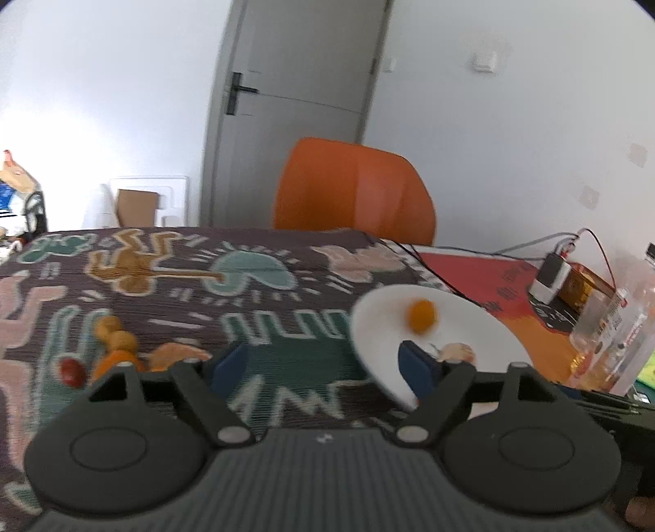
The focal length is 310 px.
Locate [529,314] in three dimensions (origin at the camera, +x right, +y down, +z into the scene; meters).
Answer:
(0.382, 0.077, 0.469)

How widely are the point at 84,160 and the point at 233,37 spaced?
40.78 inches

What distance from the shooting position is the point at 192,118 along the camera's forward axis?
4.393 feet

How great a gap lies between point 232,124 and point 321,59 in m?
0.616

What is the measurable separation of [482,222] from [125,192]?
1697 mm

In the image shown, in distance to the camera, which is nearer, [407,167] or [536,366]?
[536,366]

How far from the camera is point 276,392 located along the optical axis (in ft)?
0.766

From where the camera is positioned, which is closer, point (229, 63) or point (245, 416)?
point (245, 416)

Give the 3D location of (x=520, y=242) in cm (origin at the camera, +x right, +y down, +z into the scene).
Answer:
(62.1, -9.8, 81.7)

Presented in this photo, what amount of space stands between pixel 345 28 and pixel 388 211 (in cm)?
129.8

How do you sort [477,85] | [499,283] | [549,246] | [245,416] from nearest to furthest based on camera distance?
[245,416] → [499,283] → [549,246] → [477,85]

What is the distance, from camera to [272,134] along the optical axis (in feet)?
5.032

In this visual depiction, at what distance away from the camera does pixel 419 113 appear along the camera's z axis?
1223 millimetres

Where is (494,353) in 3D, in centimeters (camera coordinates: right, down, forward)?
(19.6, 9.2, 30.2)

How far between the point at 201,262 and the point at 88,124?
154.1 cm

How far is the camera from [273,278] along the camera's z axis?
38.6cm

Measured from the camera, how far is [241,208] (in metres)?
1.684

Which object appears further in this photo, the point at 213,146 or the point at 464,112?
the point at 213,146

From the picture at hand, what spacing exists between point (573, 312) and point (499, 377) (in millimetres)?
680

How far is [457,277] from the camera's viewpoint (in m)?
0.532

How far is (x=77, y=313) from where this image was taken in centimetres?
24.0

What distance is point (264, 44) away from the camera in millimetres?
1246

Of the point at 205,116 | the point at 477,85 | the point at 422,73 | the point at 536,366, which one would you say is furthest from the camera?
the point at 205,116
